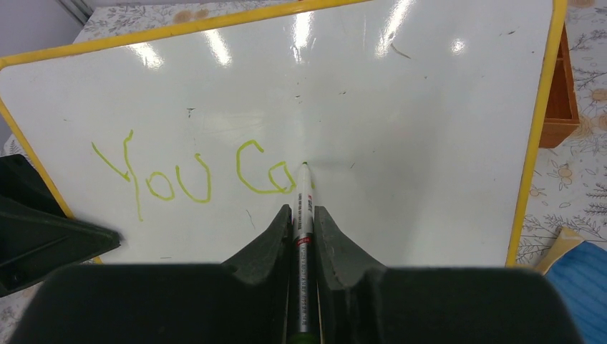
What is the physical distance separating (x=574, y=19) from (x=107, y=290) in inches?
23.31

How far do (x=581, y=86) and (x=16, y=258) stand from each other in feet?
1.96

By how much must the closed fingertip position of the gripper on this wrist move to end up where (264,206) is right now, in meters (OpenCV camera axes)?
(-0.030, 0.004, 0.077)

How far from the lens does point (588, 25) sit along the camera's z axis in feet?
1.35

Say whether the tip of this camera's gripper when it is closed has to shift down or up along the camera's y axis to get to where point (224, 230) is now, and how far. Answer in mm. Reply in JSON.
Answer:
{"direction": "down", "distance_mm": 25}

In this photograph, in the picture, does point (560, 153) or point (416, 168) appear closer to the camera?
point (416, 168)

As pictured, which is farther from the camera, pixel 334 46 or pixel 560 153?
pixel 560 153

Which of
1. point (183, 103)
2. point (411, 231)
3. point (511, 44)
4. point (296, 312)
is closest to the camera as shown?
point (296, 312)

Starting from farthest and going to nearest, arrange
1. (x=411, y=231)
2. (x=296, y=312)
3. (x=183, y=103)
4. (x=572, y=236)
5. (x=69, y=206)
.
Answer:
(x=572, y=236), (x=69, y=206), (x=411, y=231), (x=183, y=103), (x=296, y=312)

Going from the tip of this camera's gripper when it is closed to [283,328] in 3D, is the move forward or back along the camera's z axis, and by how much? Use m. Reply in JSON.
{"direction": "back", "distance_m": 0.061}

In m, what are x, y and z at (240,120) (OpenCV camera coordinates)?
(-0.042, -0.035, 0.196)

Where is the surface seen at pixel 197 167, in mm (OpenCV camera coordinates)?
(-76, -6, 218)

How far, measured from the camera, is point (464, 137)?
184 millimetres

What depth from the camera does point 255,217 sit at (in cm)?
23.3

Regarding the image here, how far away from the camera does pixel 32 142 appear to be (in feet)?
0.74

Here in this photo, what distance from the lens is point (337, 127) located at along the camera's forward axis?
0.19 m

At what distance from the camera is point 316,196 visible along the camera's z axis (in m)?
0.21

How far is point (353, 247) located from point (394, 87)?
11.6cm

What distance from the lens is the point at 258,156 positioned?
207 mm

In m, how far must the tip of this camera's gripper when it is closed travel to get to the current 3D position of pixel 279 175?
0.07

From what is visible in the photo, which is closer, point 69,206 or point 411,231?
point 411,231

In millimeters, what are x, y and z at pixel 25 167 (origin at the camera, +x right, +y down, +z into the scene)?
(-244, -7, 266)

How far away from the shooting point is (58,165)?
0.23 metres

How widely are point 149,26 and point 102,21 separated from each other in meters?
0.13

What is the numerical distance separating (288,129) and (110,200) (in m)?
0.16

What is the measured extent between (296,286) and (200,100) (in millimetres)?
141

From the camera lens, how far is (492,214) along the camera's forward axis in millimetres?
205
